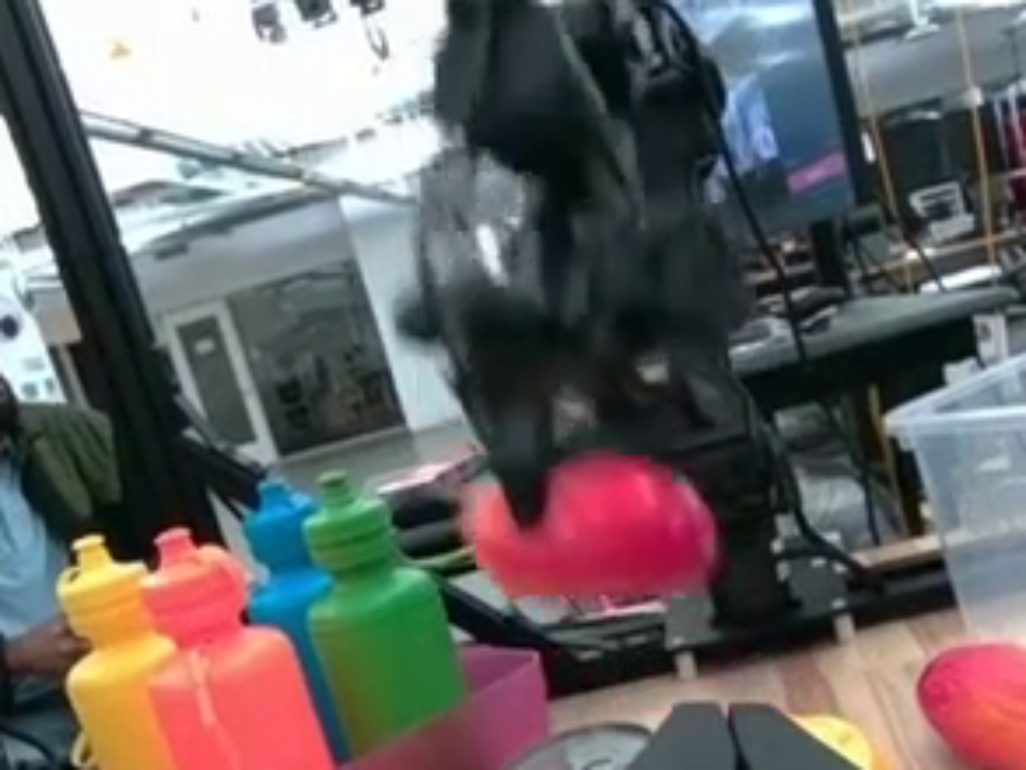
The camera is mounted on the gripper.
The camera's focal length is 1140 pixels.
Q: how wide the green bottle at <379, 628> is, in centimetres? Digits only.
A: 6.7
Q: Whats the length of the green bottle at <379, 628>
I need it in centimetres. Digits only.
A: 14.4
Q: What's the range from the camera to the yellow bottle at <99, 589>, in centimetres? Digits only.
A: 54.8
